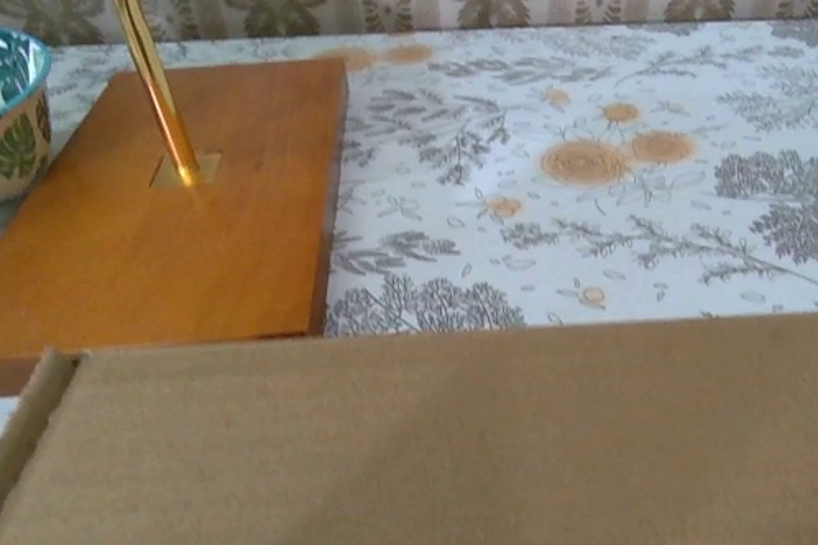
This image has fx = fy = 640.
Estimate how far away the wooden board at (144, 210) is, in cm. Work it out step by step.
Actual size: about 12.1 cm
Edges: (16, 219), (334, 197)
Apparent size = sqrt((334 - 16)^2 + (219 - 197)^2) = 319 px
Depth = focal length * actual size / apparent size = 640 * 12.1 / 319 = 24.3 cm
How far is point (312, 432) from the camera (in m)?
0.128
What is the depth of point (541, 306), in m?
0.234
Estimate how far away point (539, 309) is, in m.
0.233
